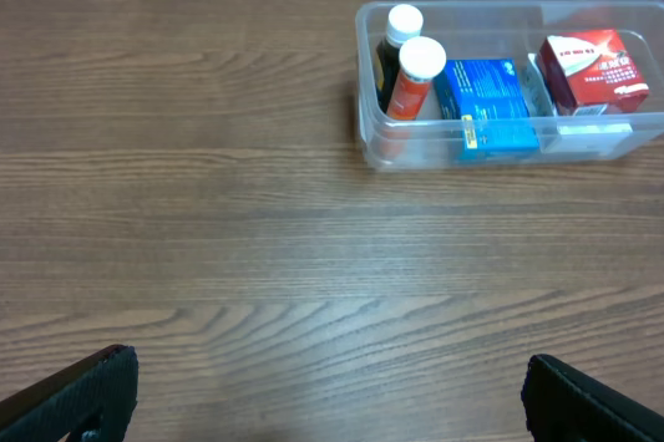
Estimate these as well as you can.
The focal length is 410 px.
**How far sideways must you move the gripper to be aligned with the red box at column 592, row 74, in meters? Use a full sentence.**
Relative to the jaws, the side-to-side position of the red box at column 592, row 74 is 0.256 m to the right.

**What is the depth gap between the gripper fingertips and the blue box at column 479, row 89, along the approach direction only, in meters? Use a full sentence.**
The fingertips would draw even with the blue box at column 479, row 89 after a forward move of 0.365 m.

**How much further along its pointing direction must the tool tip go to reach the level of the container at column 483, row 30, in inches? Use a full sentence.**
Along where the gripper points, the separation between its tips and the container at column 483, row 30 is 14.8 in.

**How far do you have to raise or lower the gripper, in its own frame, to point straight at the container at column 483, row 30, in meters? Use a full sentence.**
The gripper's vertical error to the container at column 483, row 30, expressed in its own frame, is 0.071 m up.

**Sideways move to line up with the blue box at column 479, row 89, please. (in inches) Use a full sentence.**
Laterally, the blue box at column 479, row 89 lies away from the gripper tips by 6.1 in to the right.

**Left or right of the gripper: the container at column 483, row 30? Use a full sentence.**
To reach the container at column 483, row 30, the hand has to go right.

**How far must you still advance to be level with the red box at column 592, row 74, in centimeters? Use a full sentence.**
Only counting the approach direction, the red box at column 592, row 74 is forward of the fingertip plane by 34.5 cm.

